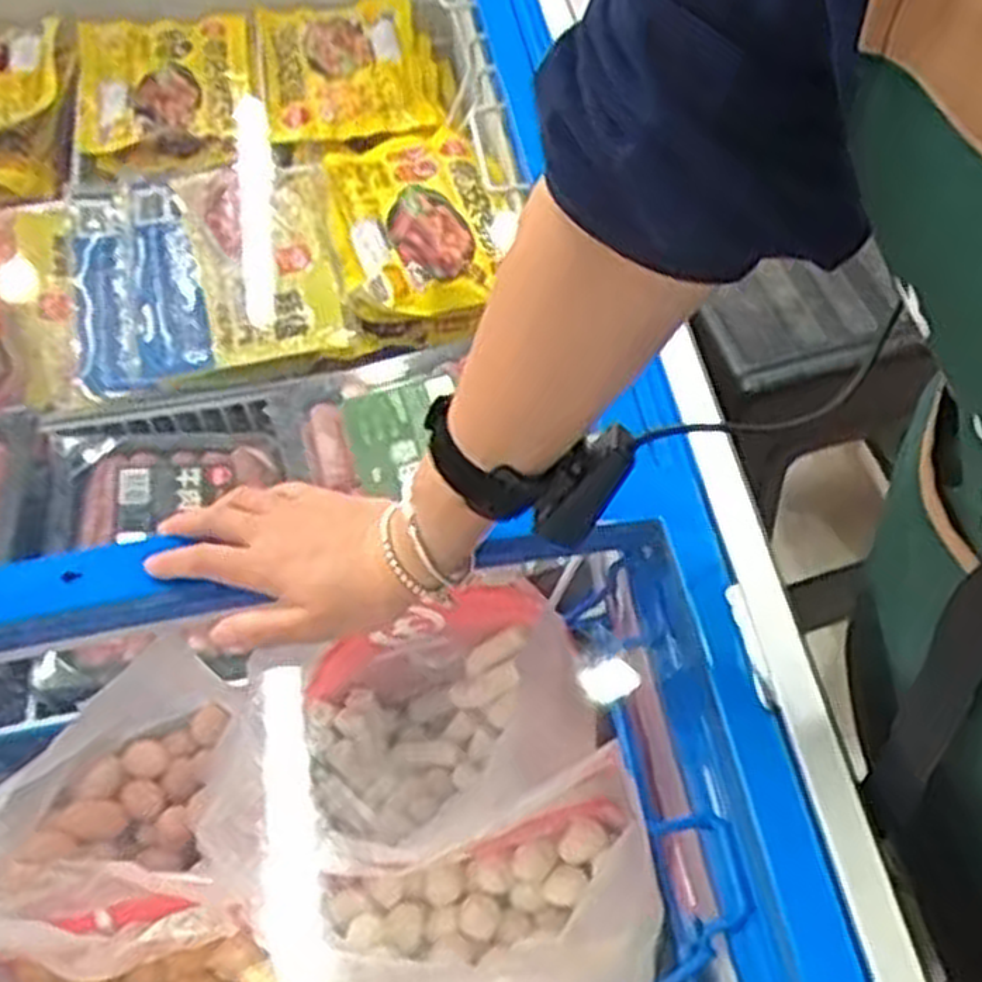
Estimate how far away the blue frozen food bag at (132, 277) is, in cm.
97.9
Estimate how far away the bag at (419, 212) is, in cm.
103.1
